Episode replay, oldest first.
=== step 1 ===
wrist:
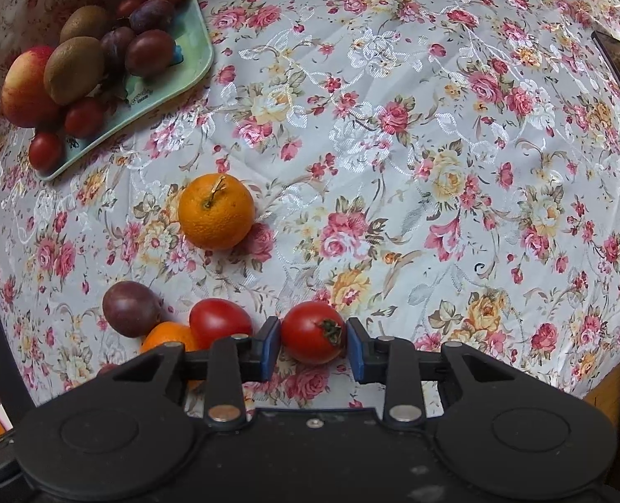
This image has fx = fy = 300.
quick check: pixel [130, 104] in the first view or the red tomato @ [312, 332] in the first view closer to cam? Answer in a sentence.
Comparing pixel [130, 104] in the first view and the red tomato @ [312, 332] in the first view, the smaller distance from the camera belongs to the red tomato @ [312, 332] in the first view.
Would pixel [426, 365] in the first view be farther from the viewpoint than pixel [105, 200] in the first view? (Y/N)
N.
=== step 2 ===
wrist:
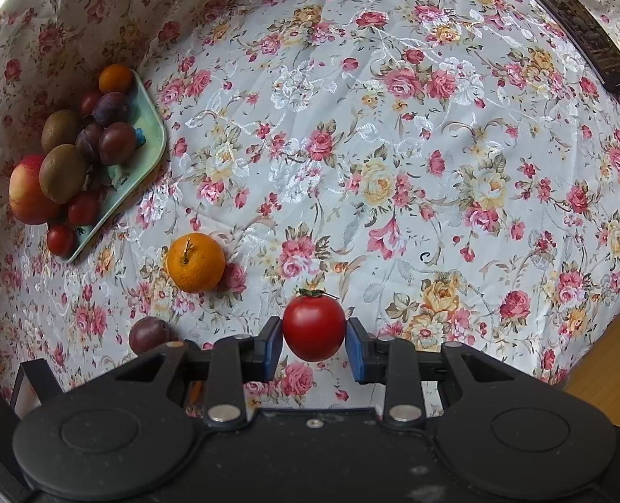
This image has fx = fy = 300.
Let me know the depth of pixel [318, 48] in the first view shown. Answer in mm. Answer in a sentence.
The range from the camera to pixel [318, 48] in the first view shown is 182 millimeters.
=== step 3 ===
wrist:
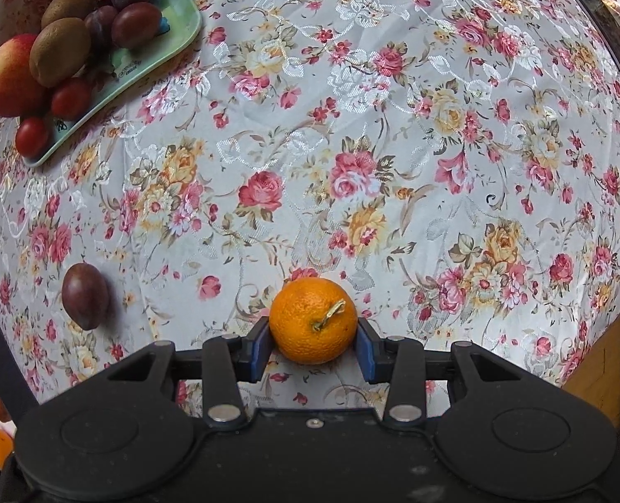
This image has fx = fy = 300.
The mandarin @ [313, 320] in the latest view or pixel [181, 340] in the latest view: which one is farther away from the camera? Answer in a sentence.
Comparing how far the mandarin @ [313, 320] in the latest view and pixel [181, 340] in the latest view are from the camera, the farther is pixel [181, 340] in the latest view.
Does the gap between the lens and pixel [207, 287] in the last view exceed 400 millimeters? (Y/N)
N.
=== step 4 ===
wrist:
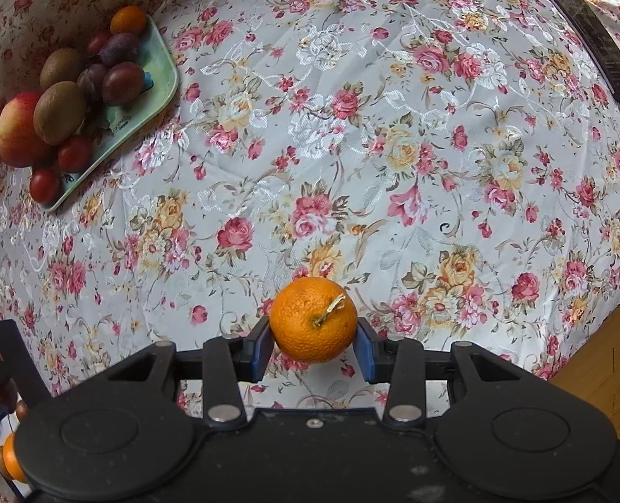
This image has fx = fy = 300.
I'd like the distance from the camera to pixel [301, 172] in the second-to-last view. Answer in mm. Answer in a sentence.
The distance from the camera to pixel [301, 172] in the second-to-last view comes out to 274 millimeters.
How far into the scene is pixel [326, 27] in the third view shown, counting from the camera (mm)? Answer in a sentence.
From the lens, pixel [326, 27] in the third view shown is about 273 millimeters away.
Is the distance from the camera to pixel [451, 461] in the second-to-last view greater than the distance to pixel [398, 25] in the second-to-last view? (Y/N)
N.
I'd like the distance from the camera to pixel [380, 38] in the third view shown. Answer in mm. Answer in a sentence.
Looking through the camera, pixel [380, 38] in the third view shown is about 271 millimeters away.
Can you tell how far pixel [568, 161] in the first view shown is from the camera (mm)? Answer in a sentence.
Pixel [568, 161] in the first view shown appears at a camera distance of 167 millimeters.
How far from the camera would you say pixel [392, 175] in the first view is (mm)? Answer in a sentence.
Pixel [392, 175] in the first view appears at a camera distance of 174 millimeters.
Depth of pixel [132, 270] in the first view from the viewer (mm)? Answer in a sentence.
Looking through the camera, pixel [132, 270] in the first view is about 180 millimeters away.
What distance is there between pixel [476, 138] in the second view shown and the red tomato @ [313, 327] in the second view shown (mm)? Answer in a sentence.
In the real scene, pixel [476, 138] in the second view shown and the red tomato @ [313, 327] in the second view shown are separated by 176 millimeters, point to point.
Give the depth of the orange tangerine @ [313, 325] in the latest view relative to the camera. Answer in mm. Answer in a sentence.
The distance from the camera to the orange tangerine @ [313, 325] in the latest view is 118 millimeters.
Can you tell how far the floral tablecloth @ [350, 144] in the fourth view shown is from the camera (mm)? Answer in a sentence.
The camera is separated from the floral tablecloth @ [350, 144] in the fourth view shown by 316 millimeters.
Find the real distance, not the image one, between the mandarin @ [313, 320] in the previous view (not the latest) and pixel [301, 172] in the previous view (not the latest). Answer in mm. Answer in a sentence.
The vector from the mandarin @ [313, 320] in the previous view (not the latest) to pixel [301, 172] in the previous view (not the latest) has a length of 184 millimeters.
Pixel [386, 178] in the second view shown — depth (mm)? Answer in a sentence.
The distance between the lens and pixel [386, 178] in the second view shown is 202 millimeters.
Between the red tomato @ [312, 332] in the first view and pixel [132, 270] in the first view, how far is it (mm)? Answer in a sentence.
The vector from pixel [132, 270] in the first view to the red tomato @ [312, 332] in the first view has a length of 131 millimeters.
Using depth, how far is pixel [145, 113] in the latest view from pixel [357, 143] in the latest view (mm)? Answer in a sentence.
As the crow flies, pixel [145, 113] in the latest view to pixel [357, 143] in the latest view is 277 millimeters.
